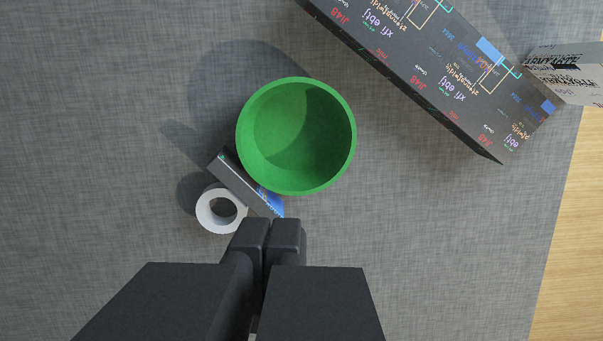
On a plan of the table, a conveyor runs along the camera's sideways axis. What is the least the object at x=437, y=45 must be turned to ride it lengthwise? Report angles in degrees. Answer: 36°
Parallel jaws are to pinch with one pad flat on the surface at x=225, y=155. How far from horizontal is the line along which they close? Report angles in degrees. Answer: 0°
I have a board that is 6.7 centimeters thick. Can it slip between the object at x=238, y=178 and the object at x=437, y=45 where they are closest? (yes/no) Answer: yes
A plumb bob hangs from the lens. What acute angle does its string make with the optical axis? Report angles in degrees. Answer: 19°
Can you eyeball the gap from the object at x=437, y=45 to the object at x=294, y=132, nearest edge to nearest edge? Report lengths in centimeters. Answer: 4.0 centimeters
